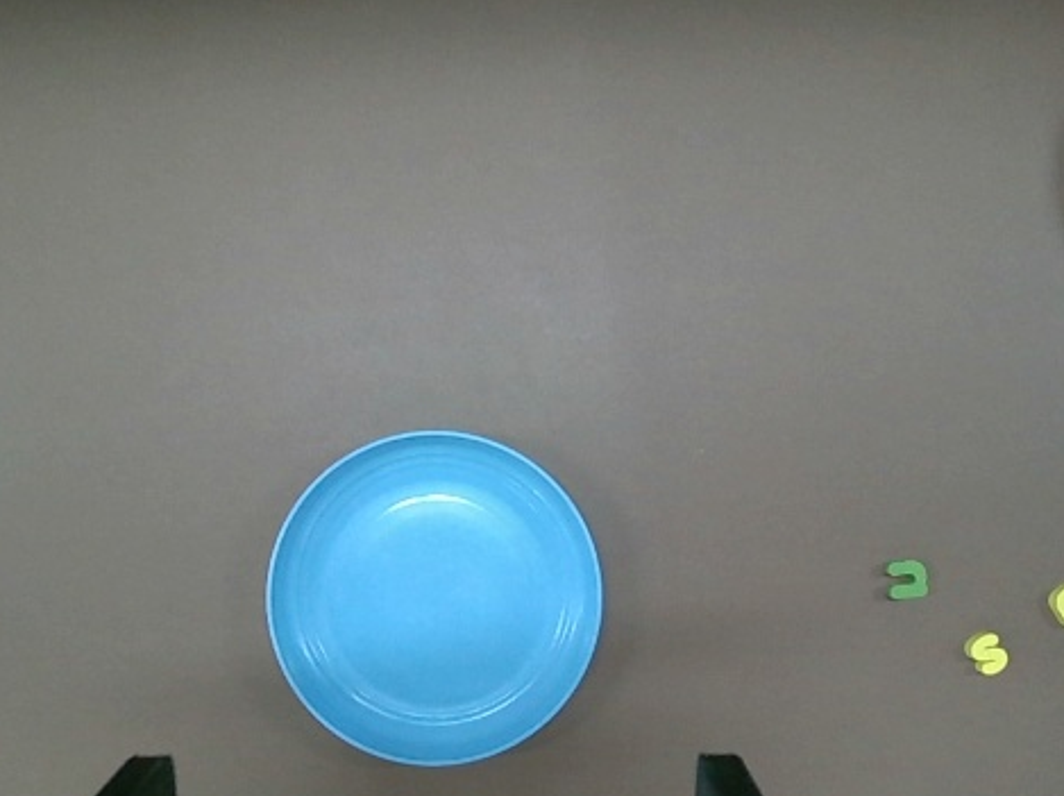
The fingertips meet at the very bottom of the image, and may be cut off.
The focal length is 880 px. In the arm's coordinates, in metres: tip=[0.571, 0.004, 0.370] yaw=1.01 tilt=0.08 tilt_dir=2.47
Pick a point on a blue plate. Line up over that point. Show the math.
Blue plate: at (434, 590)
Going straight down, the gripper lands at: (474, 537)
Error right in the image ≈ -0.026 m
Error up in the image ≈ -0.033 m
Image right, in the arm's axes = (cos(yaw), sin(yaw)) = (cos(1.01), sin(1.01)) = (0.532, 0.847)
Image up, in the arm's axes = (-sin(yaw), cos(yaw)) = (-0.847, 0.532)
Move = error right · image right + error up · image up = -0.026 · (0.532, 0.847) + (-0.033) · (-0.847, 0.532) = (0.014, -0.040) m
Goal = tip + move = (0.571, 0.004) + (0.014, -0.040) = (0.585, -0.036) m
Distance to move = √(0.014² + (-0.040)²) = 0.042 m
Already lined up (within 0.02 m)? 0.042 ≥ 0.02, so no
